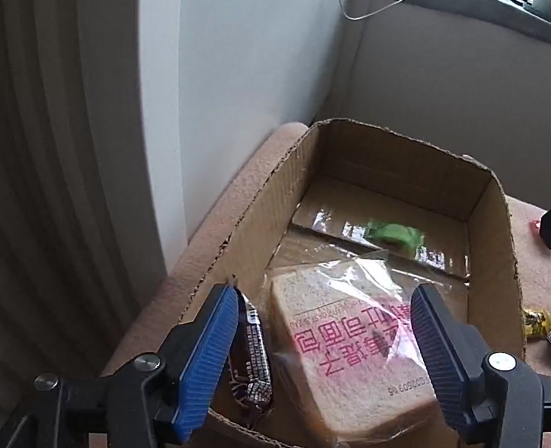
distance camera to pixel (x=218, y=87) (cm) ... 25.0
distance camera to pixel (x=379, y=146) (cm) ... 30.9
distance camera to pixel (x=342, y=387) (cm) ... 16.2
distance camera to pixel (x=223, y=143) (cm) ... 29.6
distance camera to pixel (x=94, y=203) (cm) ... 22.7
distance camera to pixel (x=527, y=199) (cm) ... 77.3
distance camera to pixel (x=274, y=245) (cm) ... 26.8
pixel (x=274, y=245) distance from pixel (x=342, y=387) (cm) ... 12.7
